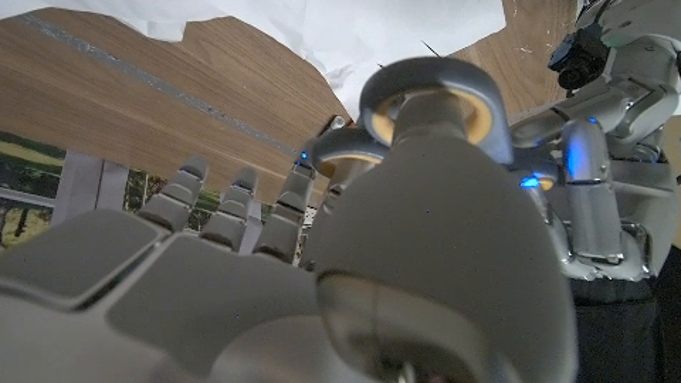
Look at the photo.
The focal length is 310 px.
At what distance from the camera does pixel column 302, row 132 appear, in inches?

22.2 inches

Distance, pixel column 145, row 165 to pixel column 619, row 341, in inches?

74.7 inches

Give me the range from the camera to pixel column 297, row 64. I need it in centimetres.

40.1 centimetres

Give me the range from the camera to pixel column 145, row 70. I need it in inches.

14.5 inches

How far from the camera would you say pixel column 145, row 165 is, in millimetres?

597 millimetres

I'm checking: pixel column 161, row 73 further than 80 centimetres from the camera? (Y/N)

N

